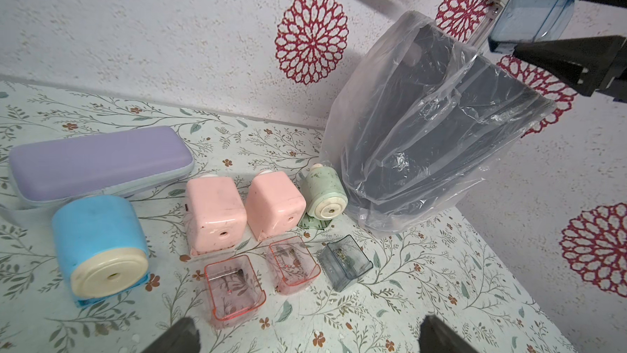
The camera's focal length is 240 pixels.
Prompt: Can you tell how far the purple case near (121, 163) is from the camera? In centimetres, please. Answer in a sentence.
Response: Its depth is about 27.2cm.

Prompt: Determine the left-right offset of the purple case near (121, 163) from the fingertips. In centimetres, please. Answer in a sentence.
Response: It comes to 22.3cm to the left.

